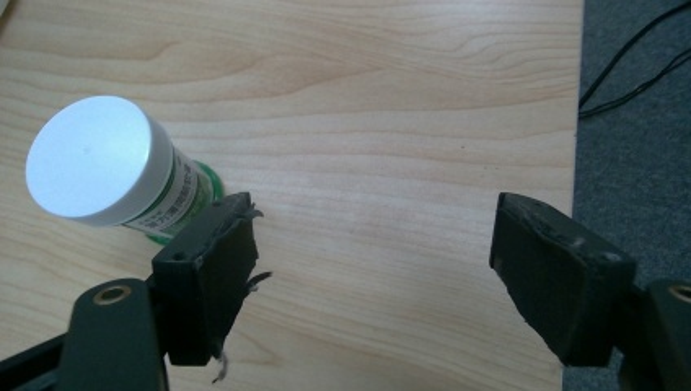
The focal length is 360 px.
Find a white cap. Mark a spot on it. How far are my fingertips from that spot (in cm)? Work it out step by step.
Where the fingertips would meet: at (372, 215), depth: about 11.2 cm
White cap: at (100, 160), depth: about 10.5 cm
Ahead = object depth - fingertip depth = 10.5 - 11.2 = -0.7 cm
Right of the fingertips: about -8.2 cm
Down from the fingertips: about -1.7 cm
Straight-line distance = sqrt(ahead^2 + right^2 + down^2) = sqrt((-0.7)^2 + (-8.2)^2 + (-1.7)^2) = 8.4 cm
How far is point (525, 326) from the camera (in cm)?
12.9
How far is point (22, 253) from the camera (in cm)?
15.7
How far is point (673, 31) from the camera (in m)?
0.818
